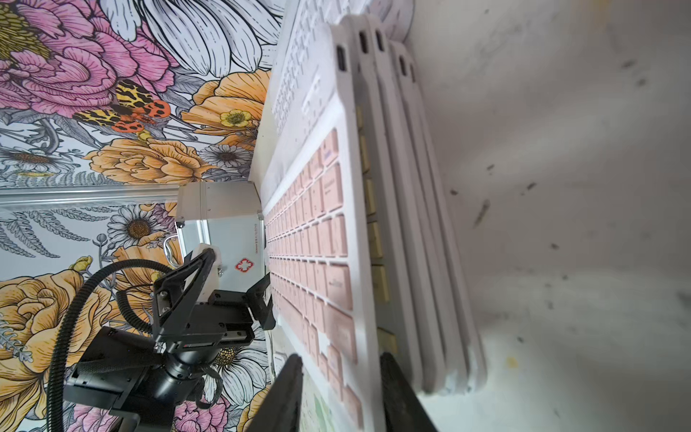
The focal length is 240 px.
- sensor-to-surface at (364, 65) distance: 9.3 centimetres
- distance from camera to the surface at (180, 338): 24.7 centimetres
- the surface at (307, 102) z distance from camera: 11.4 centimetres
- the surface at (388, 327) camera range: 9.1 centimetres
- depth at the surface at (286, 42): 25.2 centimetres
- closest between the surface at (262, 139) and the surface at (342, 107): the surface at (342, 107)
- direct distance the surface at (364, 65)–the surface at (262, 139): 39.7 centimetres
